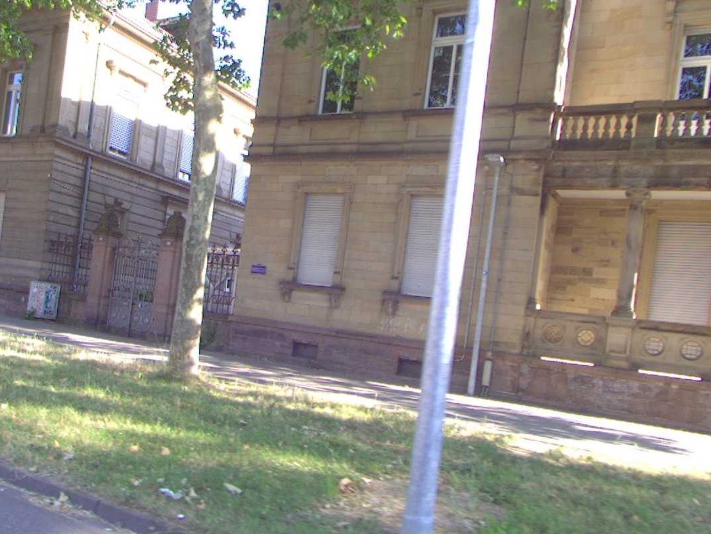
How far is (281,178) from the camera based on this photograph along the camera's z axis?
15852mm

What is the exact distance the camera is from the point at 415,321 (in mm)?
14018

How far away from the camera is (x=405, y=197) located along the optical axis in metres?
14.5

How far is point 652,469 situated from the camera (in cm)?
752

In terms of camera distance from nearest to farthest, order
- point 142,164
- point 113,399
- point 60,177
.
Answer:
point 113,399
point 60,177
point 142,164

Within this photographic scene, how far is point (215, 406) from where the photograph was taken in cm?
801

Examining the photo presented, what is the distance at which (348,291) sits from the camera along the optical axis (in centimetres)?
1474

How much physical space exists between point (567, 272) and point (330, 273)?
510 centimetres

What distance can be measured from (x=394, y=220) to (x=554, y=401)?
189 inches

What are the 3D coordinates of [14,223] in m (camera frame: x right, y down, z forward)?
(-10.81, -1.37, 19.83)

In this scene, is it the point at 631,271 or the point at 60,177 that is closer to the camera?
the point at 631,271

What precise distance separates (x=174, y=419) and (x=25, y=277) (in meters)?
15.0

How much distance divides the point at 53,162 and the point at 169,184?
204 inches

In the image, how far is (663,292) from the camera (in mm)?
14206

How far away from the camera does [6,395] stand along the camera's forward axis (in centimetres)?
726

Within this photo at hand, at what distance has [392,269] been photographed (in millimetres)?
14378

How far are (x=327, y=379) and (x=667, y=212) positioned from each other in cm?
753

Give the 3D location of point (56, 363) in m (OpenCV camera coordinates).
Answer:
(-4.73, 1.45, 9.86)

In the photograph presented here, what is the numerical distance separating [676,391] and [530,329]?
103 inches

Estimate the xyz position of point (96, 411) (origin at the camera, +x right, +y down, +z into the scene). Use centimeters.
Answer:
(-281, 149, 676)

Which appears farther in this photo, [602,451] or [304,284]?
[304,284]

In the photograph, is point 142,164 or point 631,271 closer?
point 631,271

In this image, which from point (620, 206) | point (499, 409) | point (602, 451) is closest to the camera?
point (602, 451)
